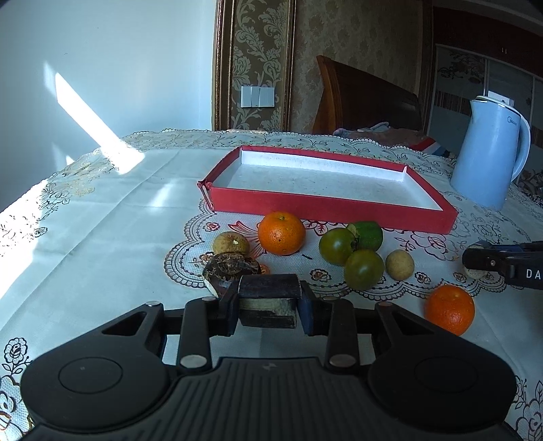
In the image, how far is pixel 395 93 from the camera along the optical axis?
5.584ft

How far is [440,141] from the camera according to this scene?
2829 millimetres

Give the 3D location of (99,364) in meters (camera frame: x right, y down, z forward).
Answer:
(-0.045, 0.037, 0.050)

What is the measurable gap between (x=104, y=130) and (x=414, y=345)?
95.2cm

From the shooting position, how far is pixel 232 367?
57 mm

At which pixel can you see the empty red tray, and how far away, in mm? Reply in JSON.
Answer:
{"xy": [326, 206], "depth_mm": 271}

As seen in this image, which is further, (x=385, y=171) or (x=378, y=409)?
(x=385, y=171)

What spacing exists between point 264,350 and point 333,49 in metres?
1.538

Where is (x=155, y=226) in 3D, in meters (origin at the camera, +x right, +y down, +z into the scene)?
(-0.122, 0.000, 0.256)

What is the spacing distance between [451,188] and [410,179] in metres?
0.155

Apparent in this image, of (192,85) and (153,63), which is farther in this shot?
(192,85)

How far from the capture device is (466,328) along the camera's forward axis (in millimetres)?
137

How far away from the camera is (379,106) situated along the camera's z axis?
1.519m

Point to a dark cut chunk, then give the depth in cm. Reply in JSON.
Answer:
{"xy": [268, 297], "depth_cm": 12.7}

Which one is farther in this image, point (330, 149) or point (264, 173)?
point (330, 149)

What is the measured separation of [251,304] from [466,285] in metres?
0.225

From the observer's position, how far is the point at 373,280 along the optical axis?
0.186 m

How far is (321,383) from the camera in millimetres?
51

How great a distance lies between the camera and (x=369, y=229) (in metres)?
0.227
